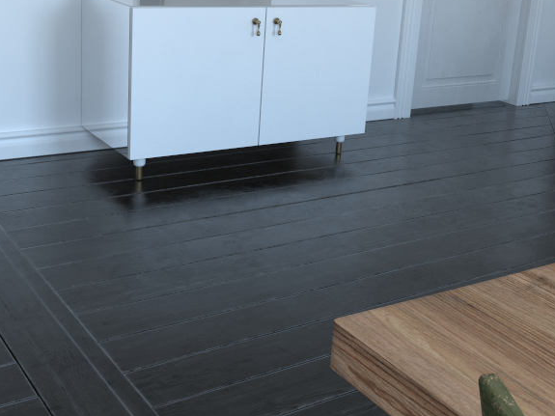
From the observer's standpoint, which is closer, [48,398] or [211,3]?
[48,398]

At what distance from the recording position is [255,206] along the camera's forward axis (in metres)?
3.40

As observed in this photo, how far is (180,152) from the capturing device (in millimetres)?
3573

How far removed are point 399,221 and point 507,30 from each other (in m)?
2.47

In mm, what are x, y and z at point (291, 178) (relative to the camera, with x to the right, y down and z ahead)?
(65, -133, 3753)

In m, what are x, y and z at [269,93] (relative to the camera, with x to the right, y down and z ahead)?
(-0.03, -0.50, 3.72)

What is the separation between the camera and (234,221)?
323cm

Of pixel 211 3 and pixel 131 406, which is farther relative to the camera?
pixel 211 3

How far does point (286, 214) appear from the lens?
333cm

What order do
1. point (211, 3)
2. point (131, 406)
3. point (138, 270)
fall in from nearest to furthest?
point (131, 406)
point (138, 270)
point (211, 3)

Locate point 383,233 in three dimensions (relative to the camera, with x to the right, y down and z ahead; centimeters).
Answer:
(40, 9, 320)

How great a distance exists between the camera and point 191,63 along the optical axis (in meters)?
3.46

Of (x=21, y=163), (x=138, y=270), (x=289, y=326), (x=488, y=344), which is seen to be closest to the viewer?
(x=488, y=344)

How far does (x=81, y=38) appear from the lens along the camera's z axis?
3749mm

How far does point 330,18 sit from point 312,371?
1964mm

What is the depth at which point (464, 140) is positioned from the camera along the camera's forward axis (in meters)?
4.53

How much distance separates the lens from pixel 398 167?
13.1 ft

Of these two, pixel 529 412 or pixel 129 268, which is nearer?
pixel 529 412

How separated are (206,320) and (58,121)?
1.70 m

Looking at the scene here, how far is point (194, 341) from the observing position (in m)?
2.38

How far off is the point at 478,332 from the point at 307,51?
288 centimetres

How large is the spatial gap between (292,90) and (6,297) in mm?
1683

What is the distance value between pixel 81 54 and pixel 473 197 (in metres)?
1.83
